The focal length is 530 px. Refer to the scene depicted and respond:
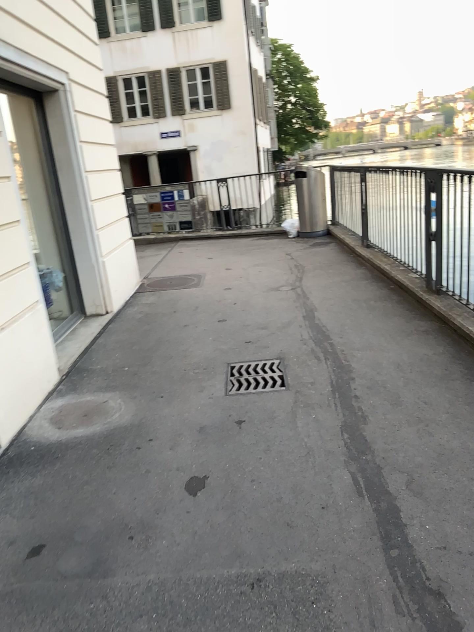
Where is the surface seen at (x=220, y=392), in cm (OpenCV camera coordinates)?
(-11, 49, 331)

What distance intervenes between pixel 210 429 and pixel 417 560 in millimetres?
1324

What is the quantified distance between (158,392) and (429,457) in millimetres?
1718

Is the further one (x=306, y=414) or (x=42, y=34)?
(x=42, y=34)

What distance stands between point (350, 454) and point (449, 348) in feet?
4.80

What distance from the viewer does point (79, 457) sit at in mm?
2680

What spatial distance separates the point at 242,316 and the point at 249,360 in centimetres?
111

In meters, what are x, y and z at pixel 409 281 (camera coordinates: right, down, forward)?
(1.62, -0.31, 4.98)

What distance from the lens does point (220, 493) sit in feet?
7.46

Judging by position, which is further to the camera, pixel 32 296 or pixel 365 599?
pixel 32 296

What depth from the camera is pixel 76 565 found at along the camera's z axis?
194 centimetres

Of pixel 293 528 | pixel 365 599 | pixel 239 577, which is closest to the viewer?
pixel 365 599

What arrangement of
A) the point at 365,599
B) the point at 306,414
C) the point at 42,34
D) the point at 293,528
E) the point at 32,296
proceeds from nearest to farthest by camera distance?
the point at 365,599 → the point at 293,528 → the point at 306,414 → the point at 32,296 → the point at 42,34

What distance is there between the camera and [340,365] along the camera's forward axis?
3510mm

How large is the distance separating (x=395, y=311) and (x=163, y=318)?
211 centimetres

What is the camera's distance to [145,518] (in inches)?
85.1

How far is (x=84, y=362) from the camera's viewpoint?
399 centimetres

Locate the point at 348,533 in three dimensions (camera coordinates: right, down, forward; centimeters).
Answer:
(41, 81, 195)

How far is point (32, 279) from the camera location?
3.44 meters

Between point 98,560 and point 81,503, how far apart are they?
396 millimetres

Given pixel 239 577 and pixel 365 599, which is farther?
pixel 239 577

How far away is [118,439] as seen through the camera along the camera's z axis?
2.82 metres

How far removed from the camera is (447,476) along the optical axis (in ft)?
7.25
